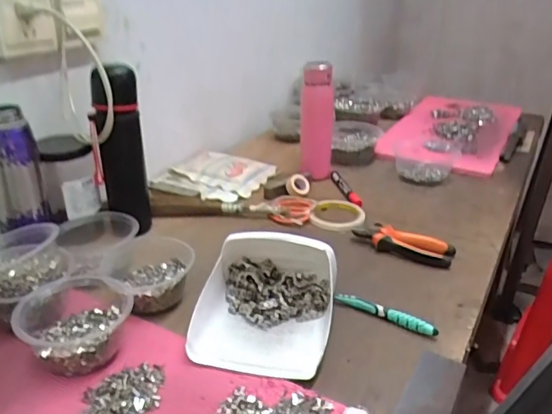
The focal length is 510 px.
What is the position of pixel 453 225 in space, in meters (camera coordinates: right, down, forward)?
(0.294, 0.031, 0.839)

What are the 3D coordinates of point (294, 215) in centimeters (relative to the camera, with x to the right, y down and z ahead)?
(3.1, 1.5, 84.9)

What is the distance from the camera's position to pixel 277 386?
510 millimetres

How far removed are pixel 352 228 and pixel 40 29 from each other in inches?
21.32

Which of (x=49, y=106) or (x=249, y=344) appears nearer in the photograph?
(x=249, y=344)

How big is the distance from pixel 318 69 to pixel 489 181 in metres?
0.42

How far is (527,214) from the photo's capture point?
158.4 centimetres

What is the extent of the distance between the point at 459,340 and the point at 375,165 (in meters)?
0.56

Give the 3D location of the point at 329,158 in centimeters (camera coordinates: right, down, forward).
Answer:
(11.3, -10.3, 107.6)

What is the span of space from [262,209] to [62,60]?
0.38 metres

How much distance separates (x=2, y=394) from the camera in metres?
0.49

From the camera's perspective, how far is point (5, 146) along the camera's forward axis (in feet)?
2.15

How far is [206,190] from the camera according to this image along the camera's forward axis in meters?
0.94

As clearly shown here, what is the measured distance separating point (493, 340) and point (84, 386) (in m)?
1.33

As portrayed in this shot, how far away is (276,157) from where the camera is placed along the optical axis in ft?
3.62

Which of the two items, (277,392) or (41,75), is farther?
(41,75)

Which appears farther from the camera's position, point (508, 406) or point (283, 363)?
point (508, 406)

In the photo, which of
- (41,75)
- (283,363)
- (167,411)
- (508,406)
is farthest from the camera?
(508,406)

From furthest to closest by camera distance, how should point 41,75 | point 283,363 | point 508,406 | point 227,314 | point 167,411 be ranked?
1. point 508,406
2. point 41,75
3. point 227,314
4. point 283,363
5. point 167,411

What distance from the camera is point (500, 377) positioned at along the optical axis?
1.43m

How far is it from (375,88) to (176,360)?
1185mm

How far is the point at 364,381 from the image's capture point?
529mm

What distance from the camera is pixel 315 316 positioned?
601mm
